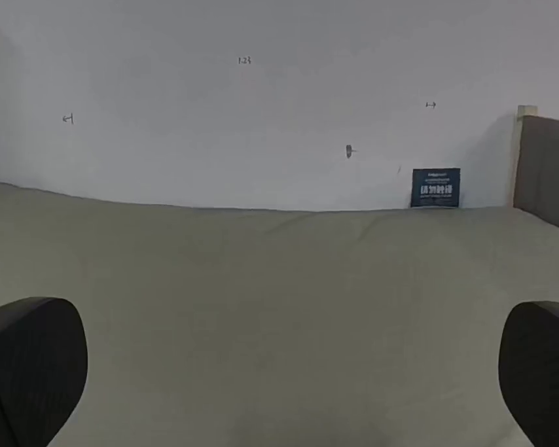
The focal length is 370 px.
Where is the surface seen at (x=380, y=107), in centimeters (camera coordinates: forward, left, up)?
(109.1, -31.9, 35.4)

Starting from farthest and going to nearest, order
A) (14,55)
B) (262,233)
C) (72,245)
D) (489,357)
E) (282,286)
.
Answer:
(14,55), (262,233), (72,245), (282,286), (489,357)

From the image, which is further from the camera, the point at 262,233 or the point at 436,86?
the point at 436,86

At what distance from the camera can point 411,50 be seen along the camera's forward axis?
1021mm

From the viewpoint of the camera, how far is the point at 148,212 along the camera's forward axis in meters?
1.075

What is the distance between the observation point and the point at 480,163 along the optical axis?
1146mm

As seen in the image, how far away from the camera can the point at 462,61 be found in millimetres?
1026

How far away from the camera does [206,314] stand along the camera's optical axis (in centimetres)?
63.1

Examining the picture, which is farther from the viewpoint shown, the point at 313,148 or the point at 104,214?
the point at 313,148

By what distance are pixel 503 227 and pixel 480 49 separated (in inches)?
23.40

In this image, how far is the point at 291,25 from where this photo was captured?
1.007 metres

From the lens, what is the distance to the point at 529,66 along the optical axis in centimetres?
101.8

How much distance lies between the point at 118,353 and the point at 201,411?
0.165 metres

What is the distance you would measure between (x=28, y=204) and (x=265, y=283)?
0.848m

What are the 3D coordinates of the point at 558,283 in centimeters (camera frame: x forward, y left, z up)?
(60.2, -53.7, -15.6)

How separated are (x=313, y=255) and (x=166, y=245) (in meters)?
0.345

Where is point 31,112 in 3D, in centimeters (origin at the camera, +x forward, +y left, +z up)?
(113.3, 92.3, 34.4)

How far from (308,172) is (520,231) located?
657 millimetres

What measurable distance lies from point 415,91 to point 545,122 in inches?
16.77

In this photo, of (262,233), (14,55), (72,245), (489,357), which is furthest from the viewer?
(14,55)

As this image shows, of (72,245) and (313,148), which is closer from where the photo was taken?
(72,245)

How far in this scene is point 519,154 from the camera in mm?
1038

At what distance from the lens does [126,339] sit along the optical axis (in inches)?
21.54
